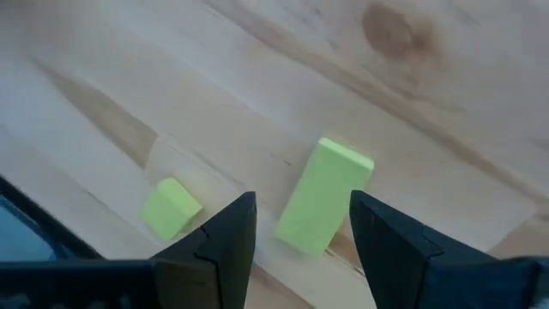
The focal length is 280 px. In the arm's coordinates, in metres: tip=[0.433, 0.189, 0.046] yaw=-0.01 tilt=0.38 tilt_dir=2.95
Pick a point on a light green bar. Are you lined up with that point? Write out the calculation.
Light green bar: pixel (323, 196)
Spot straight below the gripper: (329, 168)
Gap right in the picture ~ -0.003 m
Gap up in the picture ~ -0.017 m
Picture right, in the arm's axes = (cos(yaw), sin(yaw)) = (cos(-0.01), sin(-0.01)) = (1.000, -0.010)
Picture up, in the arm's axes = (-sin(yaw), cos(yaw)) = (0.010, 1.000)
Move = gap right * picture right + gap up * picture up = -0.003 * (1.000, -0.010) + (-0.017) * (0.010, 1.000) = (-0.003, -0.017) m
New position = tip + move = (0.433, 0.189) + (-0.003, -0.017) = (0.430, 0.172) m
Distance to move = sqrt((-0.003)**2 + (-0.017)**2) = 0.017 m
Lined up (within 0.02 m)? 0.017 < 0.02, so yes
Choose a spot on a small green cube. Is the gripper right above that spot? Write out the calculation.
Small green cube: pixel (170, 207)
Spot straight below the gripper: (329, 168)
Gap right in the picture ~ -0.103 m
Gap up in the picture ~ -0.038 m
Picture right, in the arm's axes = (cos(yaw), sin(yaw)) = (cos(-0.01), sin(-0.01)) = (1.000, -0.010)
Picture up, in the arm's axes = (-sin(yaw), cos(yaw)) = (0.010, 1.000)
Move = gap right * picture right + gap up * picture up = -0.103 * (1.000, -0.010) + (-0.038) * (0.010, 1.000) = (-0.103, -0.037) m
New position = tip + move = (0.433, 0.189) + (-0.103, -0.037) = (0.330, 0.152) m
Distance to move = sqrt((-0.103)**2 + (-0.037)**2) = 0.109 m
Lined up (within 0.02 m)? 0.109 >= 0.02, so no
